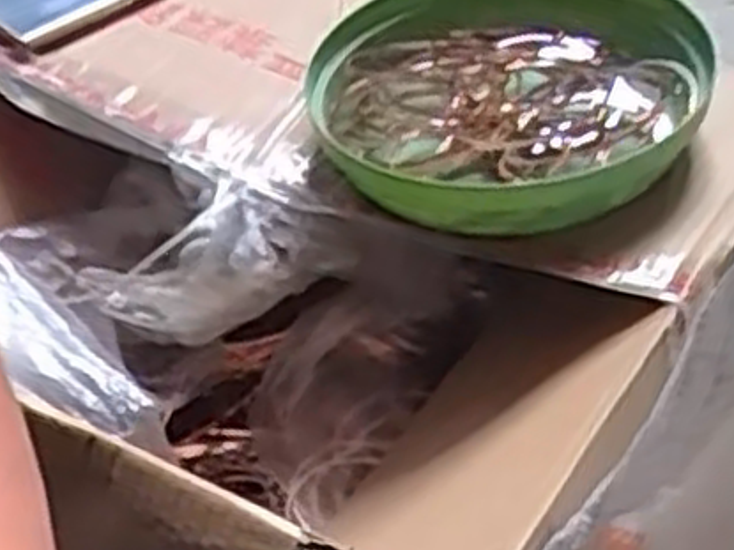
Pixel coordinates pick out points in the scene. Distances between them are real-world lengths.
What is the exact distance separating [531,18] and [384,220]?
0.198 metres

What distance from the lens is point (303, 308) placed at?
0.854 meters

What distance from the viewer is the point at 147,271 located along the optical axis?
775 millimetres

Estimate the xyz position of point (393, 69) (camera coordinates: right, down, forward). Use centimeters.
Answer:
(1.6, -12.8, 80.4)

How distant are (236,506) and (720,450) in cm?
20.8

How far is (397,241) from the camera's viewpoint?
0.727 meters

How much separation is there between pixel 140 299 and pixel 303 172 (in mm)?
126

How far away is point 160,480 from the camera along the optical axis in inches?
21.44

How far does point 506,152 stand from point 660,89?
4.07 inches

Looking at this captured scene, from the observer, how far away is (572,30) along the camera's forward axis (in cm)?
82.0

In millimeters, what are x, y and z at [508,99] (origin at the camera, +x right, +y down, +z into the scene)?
(84, -104, 764)

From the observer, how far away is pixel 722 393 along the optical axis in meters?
0.440

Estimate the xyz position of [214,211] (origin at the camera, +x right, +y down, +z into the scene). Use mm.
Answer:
(-91, -37, 746)

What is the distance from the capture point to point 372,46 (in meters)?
0.822

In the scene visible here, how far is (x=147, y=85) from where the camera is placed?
2.773 feet

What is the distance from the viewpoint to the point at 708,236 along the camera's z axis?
672 millimetres

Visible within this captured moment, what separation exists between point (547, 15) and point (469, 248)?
0.204m
